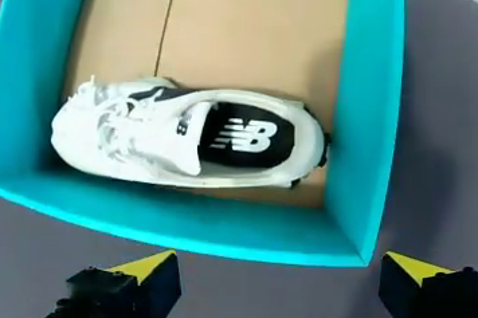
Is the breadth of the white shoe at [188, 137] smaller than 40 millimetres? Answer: No
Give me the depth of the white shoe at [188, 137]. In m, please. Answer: About 0.191 metres
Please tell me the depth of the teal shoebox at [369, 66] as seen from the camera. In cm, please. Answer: About 21.3 centimetres
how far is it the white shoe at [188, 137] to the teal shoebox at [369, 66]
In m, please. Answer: About 0.150 metres
